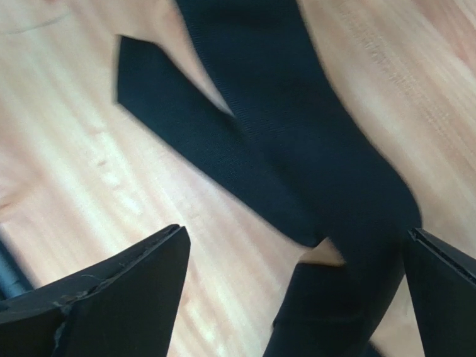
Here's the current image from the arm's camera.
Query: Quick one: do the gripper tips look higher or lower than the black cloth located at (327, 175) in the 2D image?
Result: In the 2D image, the gripper tips appear lower than the black cloth located at (327, 175).
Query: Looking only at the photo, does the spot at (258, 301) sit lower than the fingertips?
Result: Yes.
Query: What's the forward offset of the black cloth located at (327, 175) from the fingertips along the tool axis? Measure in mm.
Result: 48 mm in the pointing direction.
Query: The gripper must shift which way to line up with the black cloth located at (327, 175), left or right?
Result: For the black cloth located at (327, 175), it's right.
